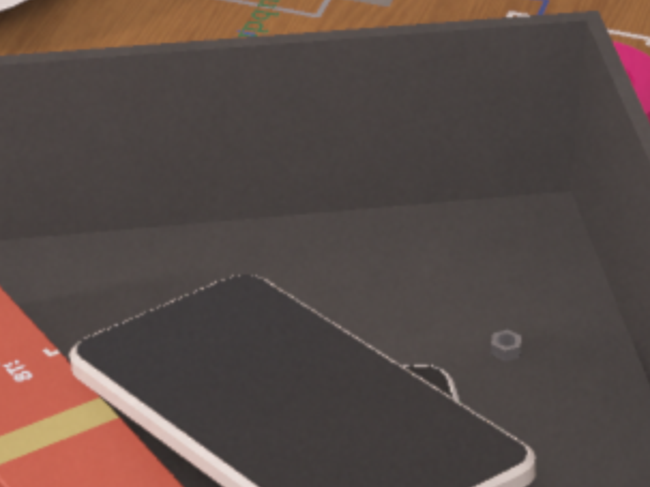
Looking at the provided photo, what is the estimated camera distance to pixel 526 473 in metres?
0.79

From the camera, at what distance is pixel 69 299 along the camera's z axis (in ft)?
3.13

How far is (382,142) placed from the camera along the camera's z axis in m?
0.98

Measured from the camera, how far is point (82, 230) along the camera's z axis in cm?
98.3

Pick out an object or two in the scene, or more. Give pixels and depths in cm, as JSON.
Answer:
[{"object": "box", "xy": [48, 470], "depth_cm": 82.9}, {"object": "phone", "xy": [303, 419], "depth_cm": 81.7}]

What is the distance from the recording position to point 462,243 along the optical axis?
0.98 metres
